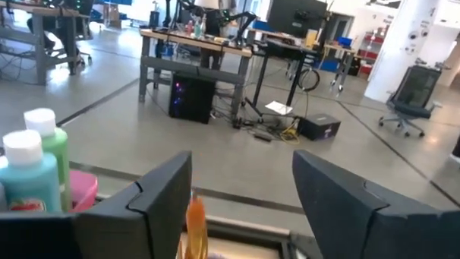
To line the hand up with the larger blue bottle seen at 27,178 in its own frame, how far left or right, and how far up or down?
19.2 cm to the left, 7.4 cm down.
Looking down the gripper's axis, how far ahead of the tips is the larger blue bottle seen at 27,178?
~9.5 cm.
